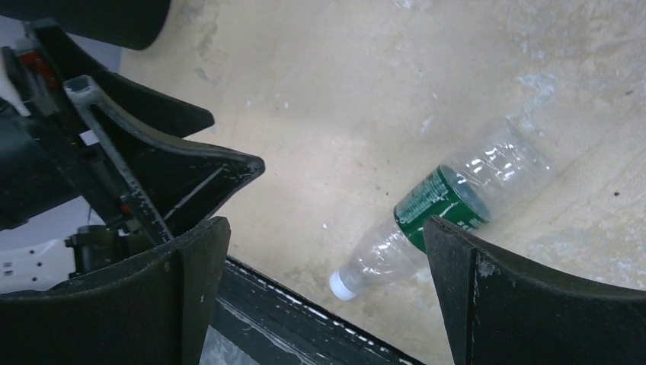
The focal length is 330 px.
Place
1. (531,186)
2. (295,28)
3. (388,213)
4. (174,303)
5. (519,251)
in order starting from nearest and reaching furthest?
(174,303)
(531,186)
(519,251)
(388,213)
(295,28)

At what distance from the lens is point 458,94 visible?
1.020 ft

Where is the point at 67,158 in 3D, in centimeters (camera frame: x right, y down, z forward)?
(-12.9, -1.4, 15.9)

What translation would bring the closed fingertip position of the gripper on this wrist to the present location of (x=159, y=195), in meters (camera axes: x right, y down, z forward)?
(-0.094, -0.011, 0.036)

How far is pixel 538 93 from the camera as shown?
0.900ft

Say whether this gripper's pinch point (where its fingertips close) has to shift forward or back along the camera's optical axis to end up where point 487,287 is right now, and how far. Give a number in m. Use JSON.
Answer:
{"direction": "back", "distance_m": 0.059}

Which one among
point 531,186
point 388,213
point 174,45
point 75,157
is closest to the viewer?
point 75,157

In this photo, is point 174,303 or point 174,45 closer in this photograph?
point 174,303

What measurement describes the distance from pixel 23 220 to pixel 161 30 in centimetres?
53.5

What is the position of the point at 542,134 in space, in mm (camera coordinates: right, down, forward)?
(179, -44, 273)

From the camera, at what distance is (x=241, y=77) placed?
0.476 meters

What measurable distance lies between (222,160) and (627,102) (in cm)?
29.6

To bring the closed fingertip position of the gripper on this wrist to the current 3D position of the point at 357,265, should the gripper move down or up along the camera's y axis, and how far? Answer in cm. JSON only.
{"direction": "down", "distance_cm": 5.9}

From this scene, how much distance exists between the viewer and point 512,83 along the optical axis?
0.285m

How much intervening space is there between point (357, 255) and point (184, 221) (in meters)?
0.165

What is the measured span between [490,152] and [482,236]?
9.1 centimetres

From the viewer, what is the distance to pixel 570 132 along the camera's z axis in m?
0.262

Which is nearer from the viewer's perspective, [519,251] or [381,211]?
[519,251]

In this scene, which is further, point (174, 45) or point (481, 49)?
point (174, 45)

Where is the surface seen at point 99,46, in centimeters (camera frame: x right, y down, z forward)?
(-46.7, -28.7, 66.0)

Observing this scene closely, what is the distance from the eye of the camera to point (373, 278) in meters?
0.307

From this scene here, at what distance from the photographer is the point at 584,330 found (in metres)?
0.057

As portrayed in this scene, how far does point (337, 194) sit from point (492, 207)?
17.7 cm

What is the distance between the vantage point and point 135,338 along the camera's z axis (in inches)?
3.09

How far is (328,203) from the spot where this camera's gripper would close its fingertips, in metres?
0.243

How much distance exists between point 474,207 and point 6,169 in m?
0.284

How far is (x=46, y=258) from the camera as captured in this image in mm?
425
